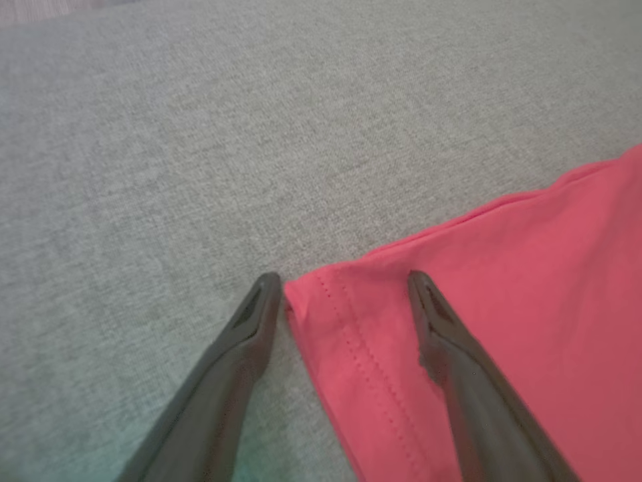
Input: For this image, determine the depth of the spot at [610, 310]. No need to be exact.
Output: 104 millimetres
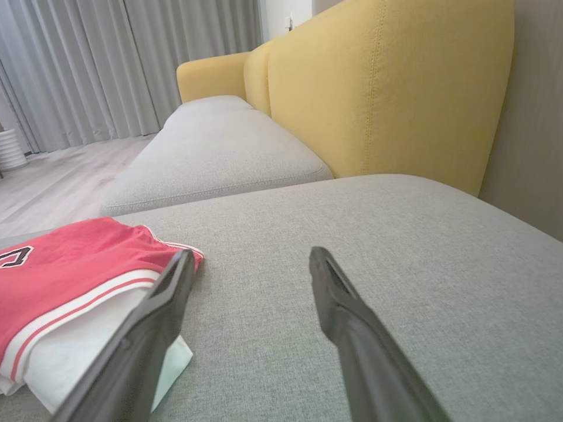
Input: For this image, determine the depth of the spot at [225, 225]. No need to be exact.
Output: 355 millimetres
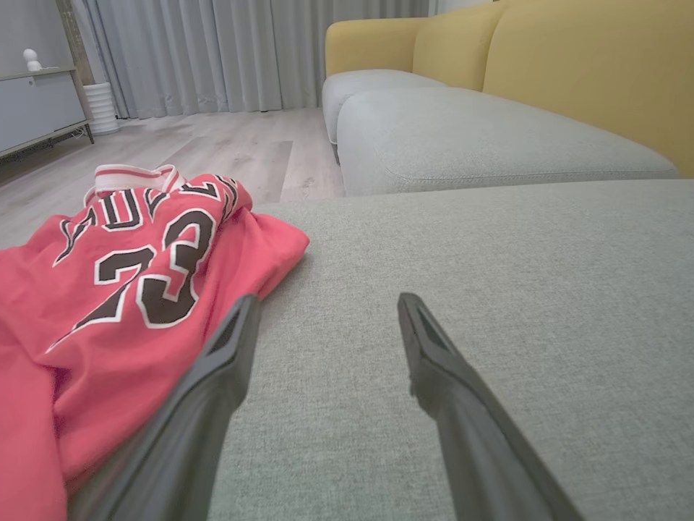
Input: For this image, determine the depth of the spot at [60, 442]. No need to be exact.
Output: 132 millimetres
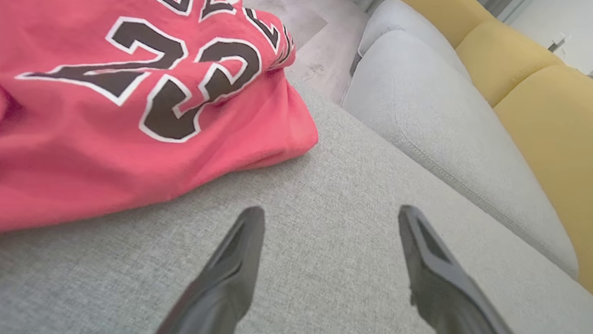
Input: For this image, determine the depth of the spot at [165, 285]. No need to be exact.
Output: 149 millimetres
